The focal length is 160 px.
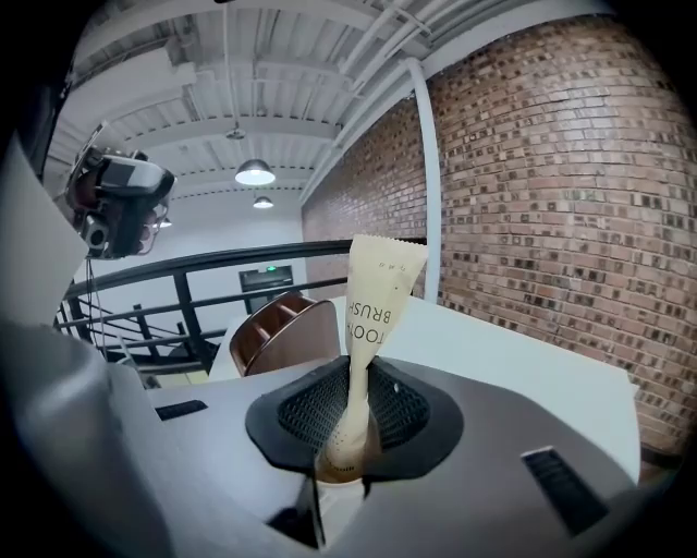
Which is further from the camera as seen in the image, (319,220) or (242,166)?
(319,220)

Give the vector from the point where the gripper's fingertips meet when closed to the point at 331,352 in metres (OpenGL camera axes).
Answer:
(-0.031, -0.070, -0.147)

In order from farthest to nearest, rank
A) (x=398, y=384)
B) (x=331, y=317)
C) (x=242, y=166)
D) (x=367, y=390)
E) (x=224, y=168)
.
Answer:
(x=224, y=168)
(x=242, y=166)
(x=331, y=317)
(x=367, y=390)
(x=398, y=384)

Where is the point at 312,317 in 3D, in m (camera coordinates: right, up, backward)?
(-0.059, -0.056, -0.219)

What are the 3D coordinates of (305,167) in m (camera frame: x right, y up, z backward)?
(-1.198, 2.654, -3.444)

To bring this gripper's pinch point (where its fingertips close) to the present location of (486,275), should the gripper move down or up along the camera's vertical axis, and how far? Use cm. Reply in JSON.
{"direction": "up", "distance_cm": 6.5}

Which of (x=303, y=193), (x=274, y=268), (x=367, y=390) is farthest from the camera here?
(x=274, y=268)

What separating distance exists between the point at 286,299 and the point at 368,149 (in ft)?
6.926

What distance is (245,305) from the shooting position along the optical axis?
4144mm

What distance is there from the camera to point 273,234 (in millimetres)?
4456

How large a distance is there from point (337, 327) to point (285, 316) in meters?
0.082

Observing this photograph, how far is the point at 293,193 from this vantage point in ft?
14.523

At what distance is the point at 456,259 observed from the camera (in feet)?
3.346

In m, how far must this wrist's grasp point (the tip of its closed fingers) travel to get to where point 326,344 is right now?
0.151

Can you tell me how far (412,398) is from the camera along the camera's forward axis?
0.216 feet

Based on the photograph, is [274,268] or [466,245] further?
[274,268]

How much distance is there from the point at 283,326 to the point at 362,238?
153 mm

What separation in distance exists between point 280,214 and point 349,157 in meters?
3.117

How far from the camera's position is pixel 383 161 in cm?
148.6

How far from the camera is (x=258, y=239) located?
4.282 m

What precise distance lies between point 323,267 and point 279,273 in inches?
80.49

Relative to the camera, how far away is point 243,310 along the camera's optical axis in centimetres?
410.9

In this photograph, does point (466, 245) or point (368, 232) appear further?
point (368, 232)

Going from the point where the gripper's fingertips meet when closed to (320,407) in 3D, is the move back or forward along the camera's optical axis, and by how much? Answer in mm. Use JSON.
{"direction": "back", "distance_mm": 32}

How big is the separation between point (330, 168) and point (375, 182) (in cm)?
153.7

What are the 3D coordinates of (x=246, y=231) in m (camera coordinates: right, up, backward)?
(-3.065, 1.291, -4.065)

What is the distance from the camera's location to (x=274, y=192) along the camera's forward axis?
4.167m
